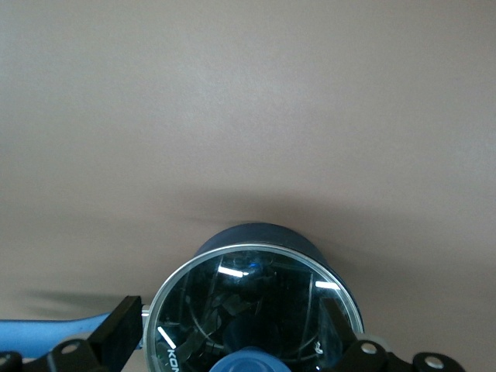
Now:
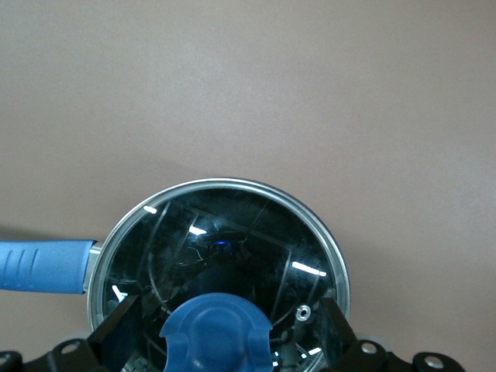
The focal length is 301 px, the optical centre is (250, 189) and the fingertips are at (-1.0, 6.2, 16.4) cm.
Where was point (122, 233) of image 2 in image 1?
[165, 293]
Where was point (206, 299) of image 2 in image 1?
[236, 356]
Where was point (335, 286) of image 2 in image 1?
[344, 310]
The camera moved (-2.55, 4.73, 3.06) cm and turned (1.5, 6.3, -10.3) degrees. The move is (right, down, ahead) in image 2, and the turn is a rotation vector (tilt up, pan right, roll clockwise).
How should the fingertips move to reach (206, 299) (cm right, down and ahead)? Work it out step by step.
Same point in image 1: (236, 356)
Lens distortion: small
With the camera's turn undone = (236, 356) rotated by (-1.5, -6.3, 10.3) degrees = (171, 361)
Parallax in y = 361 − 299 = 62 px
Pixels from centre = 361 − 189 = 172 px
Depth = (focal length × move down − pixels from centre × move ahead) ÷ parallax = (301 × 4.73 − 172 × 3.06) ÷ 62 = (1423.73 − 526.32) ÷ 62 = 897.41 ÷ 62 = 14.5 cm
Right of the camera = (x − centre x) × depth ÷ focal length = (206 − 250) × 14.5 ÷ 301 = -2.1 cm
Down from the camera = (y − centre y) × depth ÷ focal length = (299 − 189) × 14.5 ÷ 301 = 5.3 cm
From the fingertips = (right, down, depth) − fingertips = (-2.1, 5.3, 14.5) − (-1.0, 6.2, 16.4) = (-1.1, -0.9, -1.9) cm
If I closed now, would that point be between the fingertips? maybe
